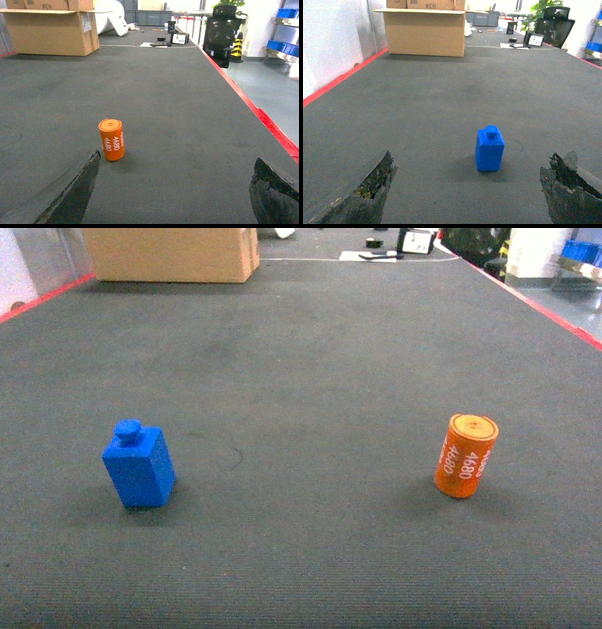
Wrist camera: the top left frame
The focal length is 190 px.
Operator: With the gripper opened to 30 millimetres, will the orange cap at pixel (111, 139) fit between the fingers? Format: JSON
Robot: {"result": false}
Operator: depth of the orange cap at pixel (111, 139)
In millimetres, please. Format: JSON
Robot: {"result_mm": 373}
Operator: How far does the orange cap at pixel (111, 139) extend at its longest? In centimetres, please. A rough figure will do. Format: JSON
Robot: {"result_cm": 9}
